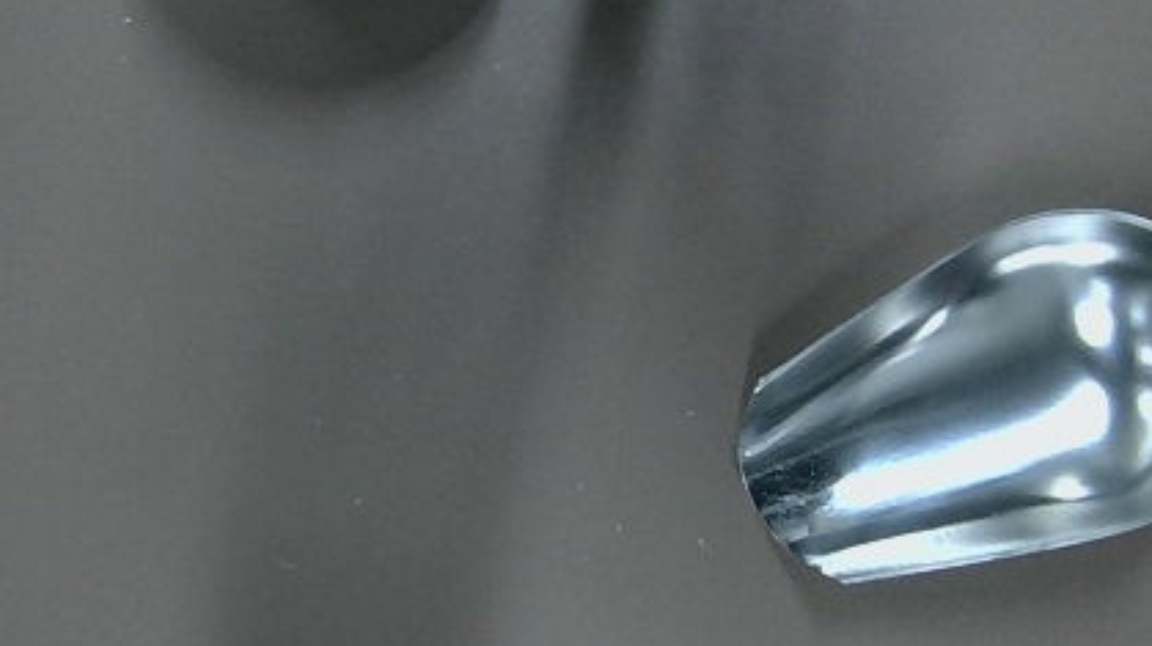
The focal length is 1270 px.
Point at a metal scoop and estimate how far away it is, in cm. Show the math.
Location: (1046, 391)
Edge pixels: (1012, 223), (1075, 541)
Size in pixels = √((1075 - 1012)² + (541 - 223)²) = 324 px
Real size ≈ 9.7 cm
Distance from the camera = focal length · real size / size in pixels = 1270 · 9.7 / 324 = 38.0 cm
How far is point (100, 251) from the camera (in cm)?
44.4
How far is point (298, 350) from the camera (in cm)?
43.6
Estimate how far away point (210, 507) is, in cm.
43.3
